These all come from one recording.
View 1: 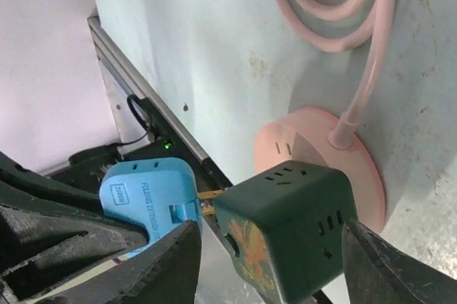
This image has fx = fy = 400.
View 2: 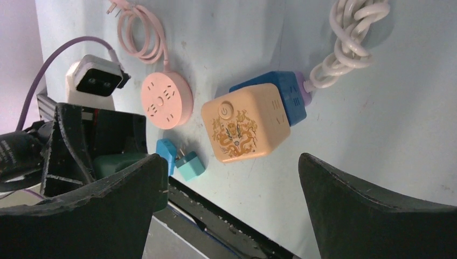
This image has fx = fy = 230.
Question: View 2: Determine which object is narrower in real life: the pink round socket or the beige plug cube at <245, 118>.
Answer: beige plug cube

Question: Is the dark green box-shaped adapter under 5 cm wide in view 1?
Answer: no

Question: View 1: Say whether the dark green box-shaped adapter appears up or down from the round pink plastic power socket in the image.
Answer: down

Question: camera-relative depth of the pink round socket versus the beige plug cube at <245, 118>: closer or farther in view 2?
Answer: farther

